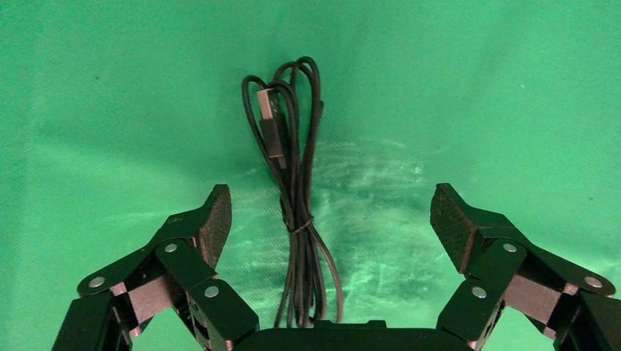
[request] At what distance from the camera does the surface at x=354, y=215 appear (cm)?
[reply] 17.6 centimetres
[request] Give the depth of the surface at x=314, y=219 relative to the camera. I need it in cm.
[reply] 17.3 centimetres
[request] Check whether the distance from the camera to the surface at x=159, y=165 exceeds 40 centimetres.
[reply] no
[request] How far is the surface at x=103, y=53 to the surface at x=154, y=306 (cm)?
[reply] 12.2 centimetres
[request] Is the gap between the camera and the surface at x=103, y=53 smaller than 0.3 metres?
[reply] yes
